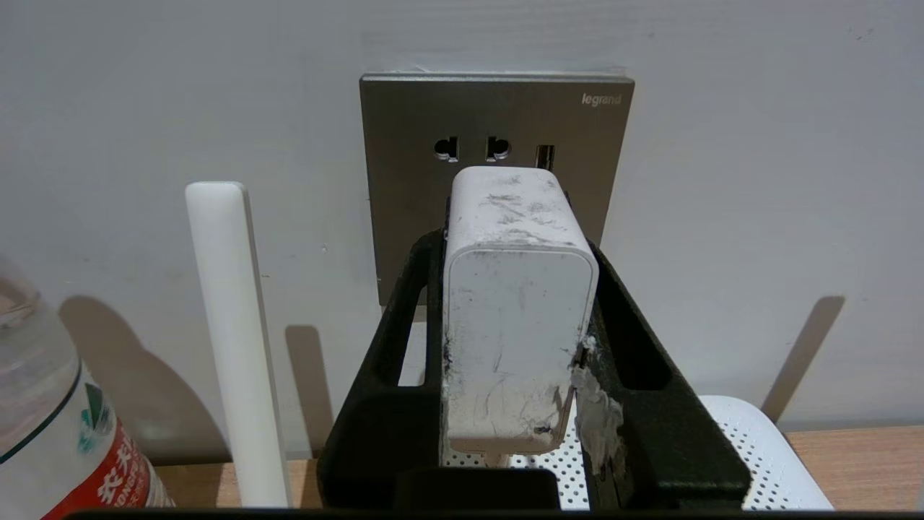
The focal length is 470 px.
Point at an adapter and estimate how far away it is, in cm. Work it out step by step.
Position in the image: (516, 317)
Edges: (443, 315), (590, 318)
Apparent size = √((590 - 443)² + (318 - 315)²) = 147 px
True size ≈ 2.9 cm
Depth = focal length × true size / apparent size = 470 × 2.9 / 147 = 9.3 cm
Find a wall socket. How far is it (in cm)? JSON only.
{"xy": [411, 166], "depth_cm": 16.2}
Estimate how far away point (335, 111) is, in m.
0.161
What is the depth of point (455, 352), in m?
0.096
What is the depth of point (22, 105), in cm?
15.2
